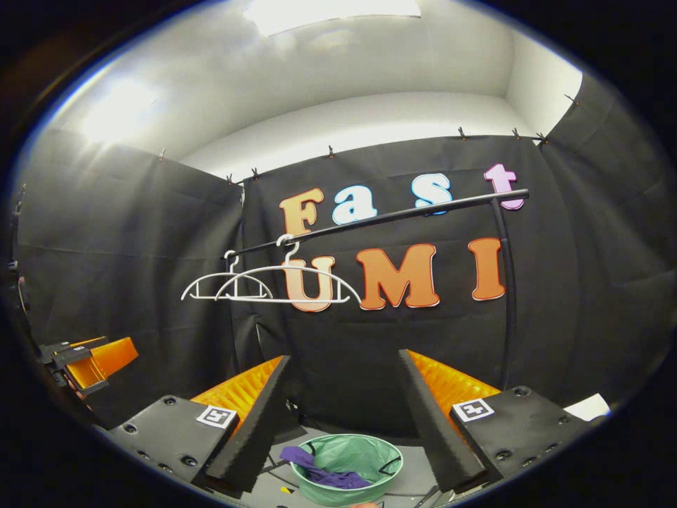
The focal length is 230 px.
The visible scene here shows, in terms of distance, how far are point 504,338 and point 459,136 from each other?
4.447 ft

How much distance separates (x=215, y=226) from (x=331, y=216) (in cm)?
86.2

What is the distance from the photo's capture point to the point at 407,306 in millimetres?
1070

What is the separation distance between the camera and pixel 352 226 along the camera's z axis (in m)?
0.497

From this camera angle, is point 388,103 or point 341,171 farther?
point 388,103

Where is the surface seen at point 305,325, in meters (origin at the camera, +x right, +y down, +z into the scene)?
(-0.197, 0.486, 1.286)

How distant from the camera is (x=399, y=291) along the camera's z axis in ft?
3.608

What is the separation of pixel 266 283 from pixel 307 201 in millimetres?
685

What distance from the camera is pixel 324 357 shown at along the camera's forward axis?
1194 millimetres

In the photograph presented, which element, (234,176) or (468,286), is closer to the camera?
(468,286)

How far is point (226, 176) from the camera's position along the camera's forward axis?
189.9cm

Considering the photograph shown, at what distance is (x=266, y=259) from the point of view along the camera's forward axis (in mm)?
1511

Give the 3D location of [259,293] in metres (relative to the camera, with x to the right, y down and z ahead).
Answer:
(-0.541, 0.306, 1.455)

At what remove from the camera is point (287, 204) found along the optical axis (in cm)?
153.0

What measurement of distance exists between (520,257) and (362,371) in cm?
108.1

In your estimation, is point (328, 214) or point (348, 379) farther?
point (328, 214)

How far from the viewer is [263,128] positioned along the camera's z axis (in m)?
2.261

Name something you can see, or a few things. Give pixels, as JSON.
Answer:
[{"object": "green hamper", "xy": [372, 451]}]
